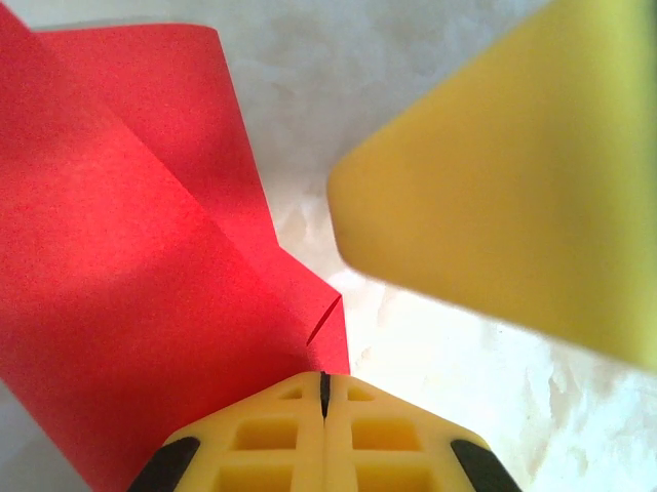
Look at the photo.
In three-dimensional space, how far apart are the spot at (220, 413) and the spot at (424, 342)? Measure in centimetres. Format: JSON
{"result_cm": 6.6}
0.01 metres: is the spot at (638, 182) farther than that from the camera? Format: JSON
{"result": true}
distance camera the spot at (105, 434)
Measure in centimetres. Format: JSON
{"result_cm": 7.0}
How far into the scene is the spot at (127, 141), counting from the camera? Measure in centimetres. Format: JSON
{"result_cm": 7.3}
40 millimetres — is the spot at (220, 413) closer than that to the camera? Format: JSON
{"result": false}
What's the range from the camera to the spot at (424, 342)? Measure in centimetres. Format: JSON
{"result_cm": 11.7}
